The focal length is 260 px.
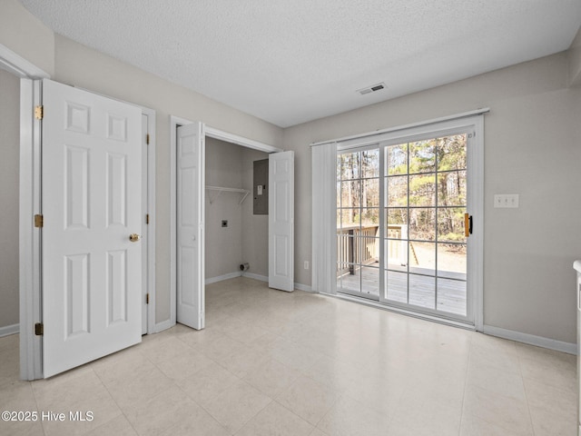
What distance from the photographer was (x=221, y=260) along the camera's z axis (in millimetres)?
4676

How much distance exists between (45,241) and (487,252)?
373 centimetres

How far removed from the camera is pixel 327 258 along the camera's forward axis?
3779 millimetres

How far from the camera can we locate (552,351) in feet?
7.42

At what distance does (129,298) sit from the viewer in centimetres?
229

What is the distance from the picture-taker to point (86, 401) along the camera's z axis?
1.65 m

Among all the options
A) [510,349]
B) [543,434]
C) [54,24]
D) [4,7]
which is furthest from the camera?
[510,349]

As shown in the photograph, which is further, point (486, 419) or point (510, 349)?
point (510, 349)

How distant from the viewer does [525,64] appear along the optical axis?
7.89ft

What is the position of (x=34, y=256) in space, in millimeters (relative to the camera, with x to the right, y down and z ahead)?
(-1797, 270, 1853)

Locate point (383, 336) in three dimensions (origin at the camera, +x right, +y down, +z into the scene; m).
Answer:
(0.89, 1.14, 2.53)

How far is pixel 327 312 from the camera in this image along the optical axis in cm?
316

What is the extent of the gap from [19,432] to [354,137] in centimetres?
380

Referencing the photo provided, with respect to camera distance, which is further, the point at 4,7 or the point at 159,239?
the point at 159,239

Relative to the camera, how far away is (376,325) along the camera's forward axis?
2775 millimetres

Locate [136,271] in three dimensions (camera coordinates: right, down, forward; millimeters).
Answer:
(-1360, 469, 2336)

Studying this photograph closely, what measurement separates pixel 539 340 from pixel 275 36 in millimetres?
3438

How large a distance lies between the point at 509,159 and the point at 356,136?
1.63m

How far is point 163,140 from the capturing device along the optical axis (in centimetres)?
270

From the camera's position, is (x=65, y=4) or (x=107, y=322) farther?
(x=107, y=322)

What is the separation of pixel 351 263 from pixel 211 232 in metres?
2.40

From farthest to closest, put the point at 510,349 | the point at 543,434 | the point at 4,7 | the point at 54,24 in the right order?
the point at 510,349 > the point at 54,24 > the point at 4,7 > the point at 543,434

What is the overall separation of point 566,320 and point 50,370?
406 centimetres
